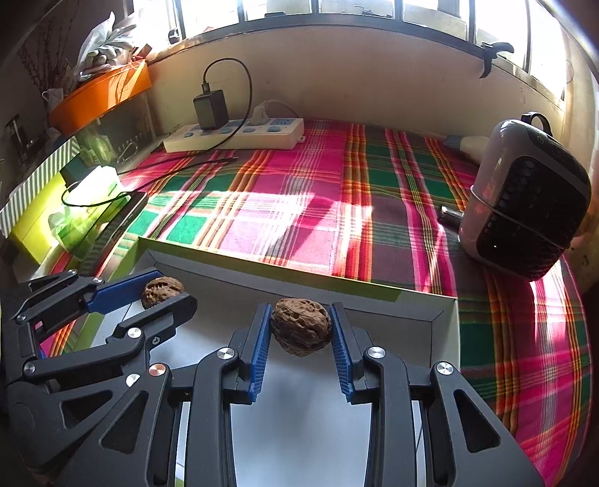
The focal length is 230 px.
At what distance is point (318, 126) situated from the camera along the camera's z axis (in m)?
0.36

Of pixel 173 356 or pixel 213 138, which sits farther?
pixel 213 138

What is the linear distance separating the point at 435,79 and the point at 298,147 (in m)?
0.28

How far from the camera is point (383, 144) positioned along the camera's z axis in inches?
12.39

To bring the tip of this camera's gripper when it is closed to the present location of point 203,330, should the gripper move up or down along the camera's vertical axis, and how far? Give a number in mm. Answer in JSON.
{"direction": "down", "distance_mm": 19}

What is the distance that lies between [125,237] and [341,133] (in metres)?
0.35

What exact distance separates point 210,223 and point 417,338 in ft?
0.67

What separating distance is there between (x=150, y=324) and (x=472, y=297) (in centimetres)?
22.2

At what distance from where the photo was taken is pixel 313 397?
0.381 ft

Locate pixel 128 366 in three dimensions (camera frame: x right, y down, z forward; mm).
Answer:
(-70, 48, 68)

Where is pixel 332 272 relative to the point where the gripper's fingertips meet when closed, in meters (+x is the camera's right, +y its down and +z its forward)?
(0.025, -0.020, 0.043)

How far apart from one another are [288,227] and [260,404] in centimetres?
14.5

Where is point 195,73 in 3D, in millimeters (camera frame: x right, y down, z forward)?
(-210, -363, 333)

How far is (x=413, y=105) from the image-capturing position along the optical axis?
309mm

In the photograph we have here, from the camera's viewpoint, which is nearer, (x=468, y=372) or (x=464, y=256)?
(x=468, y=372)

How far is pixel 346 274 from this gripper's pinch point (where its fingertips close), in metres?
0.06

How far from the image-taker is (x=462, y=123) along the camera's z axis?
0.29 m

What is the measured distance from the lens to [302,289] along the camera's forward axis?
0.14 metres

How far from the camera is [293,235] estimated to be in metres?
0.20

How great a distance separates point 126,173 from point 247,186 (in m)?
0.29

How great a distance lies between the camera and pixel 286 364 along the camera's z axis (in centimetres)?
13.0

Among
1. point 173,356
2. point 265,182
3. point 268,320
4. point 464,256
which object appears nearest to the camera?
point 268,320

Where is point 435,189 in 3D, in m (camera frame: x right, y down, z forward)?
(0.168, -0.075, 0.239)

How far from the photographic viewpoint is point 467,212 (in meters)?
0.15

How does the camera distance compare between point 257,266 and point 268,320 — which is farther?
point 257,266

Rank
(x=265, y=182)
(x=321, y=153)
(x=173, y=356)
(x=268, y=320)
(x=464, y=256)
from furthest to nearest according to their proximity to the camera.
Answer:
(x=321, y=153) > (x=265, y=182) > (x=464, y=256) > (x=173, y=356) > (x=268, y=320)

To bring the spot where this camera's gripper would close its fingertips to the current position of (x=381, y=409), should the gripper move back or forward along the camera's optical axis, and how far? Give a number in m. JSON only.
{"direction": "back", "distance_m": 0.078}
